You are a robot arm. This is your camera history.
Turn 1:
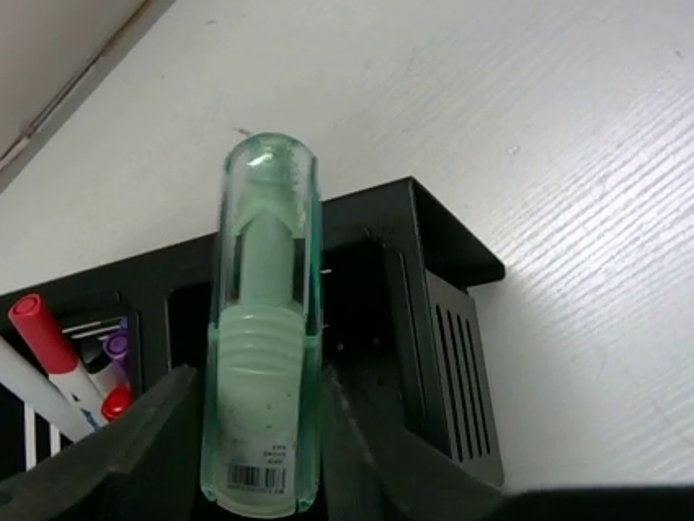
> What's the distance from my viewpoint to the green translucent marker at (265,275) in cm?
14
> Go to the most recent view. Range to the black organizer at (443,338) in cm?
18
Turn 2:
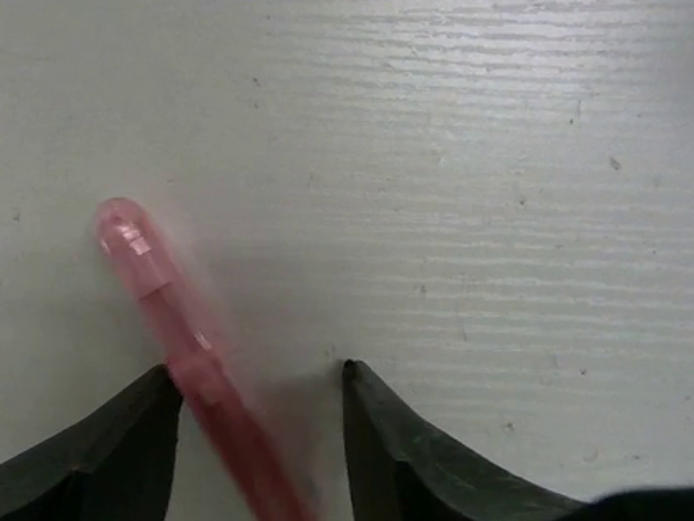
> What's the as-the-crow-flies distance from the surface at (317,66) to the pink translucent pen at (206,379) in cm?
7
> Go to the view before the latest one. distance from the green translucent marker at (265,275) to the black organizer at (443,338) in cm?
7
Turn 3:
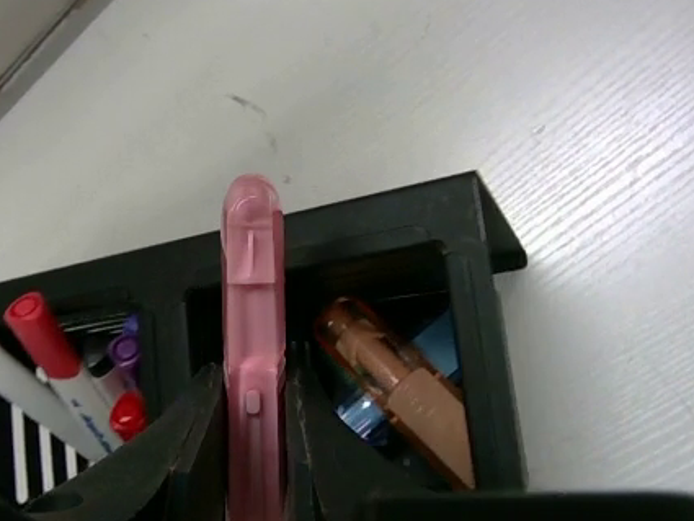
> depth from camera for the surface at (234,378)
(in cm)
13
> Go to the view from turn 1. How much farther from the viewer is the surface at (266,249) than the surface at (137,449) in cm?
5
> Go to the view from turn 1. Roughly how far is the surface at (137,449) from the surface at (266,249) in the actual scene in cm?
6
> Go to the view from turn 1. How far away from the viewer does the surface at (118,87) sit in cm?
43
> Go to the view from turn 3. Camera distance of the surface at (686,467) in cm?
25
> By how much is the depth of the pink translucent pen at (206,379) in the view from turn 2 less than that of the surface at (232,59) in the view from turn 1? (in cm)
24
